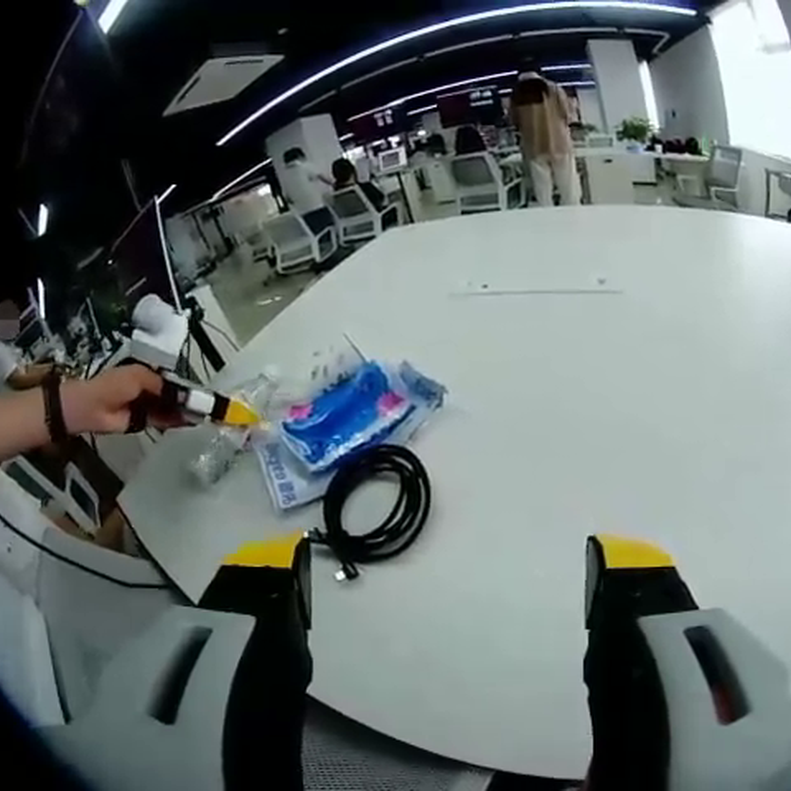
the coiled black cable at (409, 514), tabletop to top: 1.8 centimetres.
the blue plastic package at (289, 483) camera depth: 31.7 centimetres.
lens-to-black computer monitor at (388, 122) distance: 279.4 centimetres.
